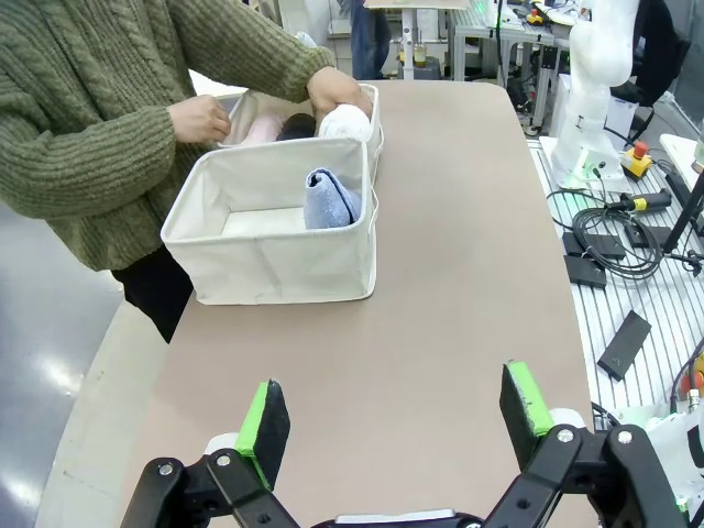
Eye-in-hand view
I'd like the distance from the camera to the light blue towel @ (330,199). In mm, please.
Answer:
481
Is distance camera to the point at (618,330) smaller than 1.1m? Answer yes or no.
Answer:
Yes.
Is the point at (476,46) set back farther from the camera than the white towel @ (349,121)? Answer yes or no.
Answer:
Yes.
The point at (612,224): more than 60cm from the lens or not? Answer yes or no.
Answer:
Yes.
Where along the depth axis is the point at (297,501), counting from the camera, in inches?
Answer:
15.9
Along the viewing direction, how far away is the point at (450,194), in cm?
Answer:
71.0
